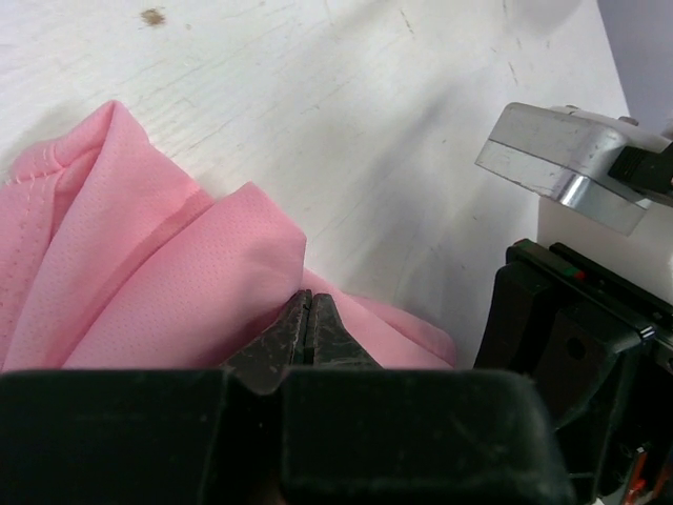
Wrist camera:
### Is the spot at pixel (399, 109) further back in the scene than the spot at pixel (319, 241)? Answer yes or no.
yes

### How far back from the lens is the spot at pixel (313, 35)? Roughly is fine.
approx. 16 cm

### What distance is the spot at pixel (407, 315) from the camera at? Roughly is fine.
approx. 19 cm

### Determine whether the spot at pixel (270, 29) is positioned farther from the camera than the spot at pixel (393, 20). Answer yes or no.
no

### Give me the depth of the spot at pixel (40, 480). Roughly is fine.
approx. 3 cm

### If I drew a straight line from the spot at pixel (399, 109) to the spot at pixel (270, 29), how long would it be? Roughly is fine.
approx. 7 cm

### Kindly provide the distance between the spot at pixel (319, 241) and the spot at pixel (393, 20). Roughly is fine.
approx. 11 cm

